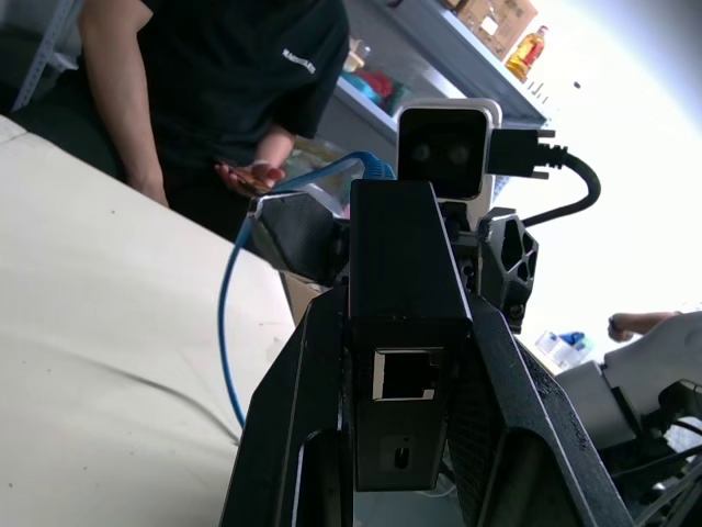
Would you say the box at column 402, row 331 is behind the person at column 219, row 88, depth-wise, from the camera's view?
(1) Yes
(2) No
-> 2
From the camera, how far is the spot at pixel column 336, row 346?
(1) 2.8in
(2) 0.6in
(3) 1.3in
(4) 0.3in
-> 1
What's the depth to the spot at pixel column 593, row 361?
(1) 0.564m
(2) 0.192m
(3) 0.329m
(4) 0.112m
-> 3
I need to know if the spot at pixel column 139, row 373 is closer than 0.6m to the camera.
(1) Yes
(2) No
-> 1
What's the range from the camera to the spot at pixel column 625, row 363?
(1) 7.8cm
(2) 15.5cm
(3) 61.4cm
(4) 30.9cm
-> 4
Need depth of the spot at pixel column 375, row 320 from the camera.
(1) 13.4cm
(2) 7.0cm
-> 2
